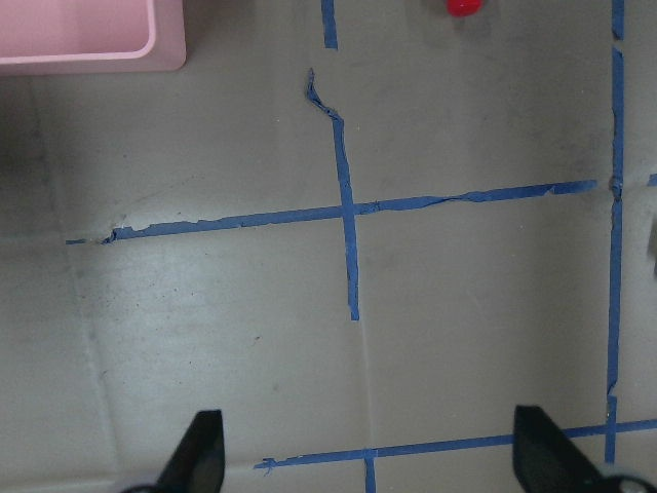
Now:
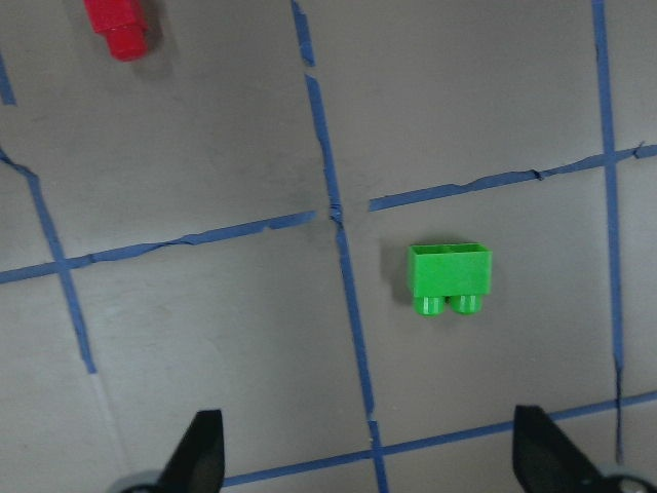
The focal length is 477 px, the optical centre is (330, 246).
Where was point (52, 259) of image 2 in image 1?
[341, 203]
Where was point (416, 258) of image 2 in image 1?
out of view
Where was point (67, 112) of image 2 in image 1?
[384, 61]
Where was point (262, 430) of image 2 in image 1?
[504, 395]
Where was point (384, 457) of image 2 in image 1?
[616, 434]
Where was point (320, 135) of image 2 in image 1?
[616, 106]
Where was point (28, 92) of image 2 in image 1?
[351, 39]
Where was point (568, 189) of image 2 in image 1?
out of view
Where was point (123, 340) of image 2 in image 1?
[390, 290]
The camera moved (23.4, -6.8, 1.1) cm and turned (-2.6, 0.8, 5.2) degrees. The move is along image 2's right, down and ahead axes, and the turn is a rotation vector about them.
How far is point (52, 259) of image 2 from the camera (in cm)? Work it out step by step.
Match in image 1: (341, 203)
Lens distortion: small
Without the rotation = (341, 203) rotated by (2.6, -0.8, -5.2) degrees = (329, 181)
Disparity in x = 329 − 52 = 277 px
Pixels from centre = 329 − 330 = -1 px
Depth = (focal length × move right − pixels from centre × move ahead) / disparity = (477 × 23.4 − (-1) × 1.1) / 277 = (11161.8 − (-1.1)) / 277 = 11162.9 / 277 = 40.3 cm
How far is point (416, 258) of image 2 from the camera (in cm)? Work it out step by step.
Match in image 1: out of view, so can't triangulate
Depth ≈ 38.8 cm
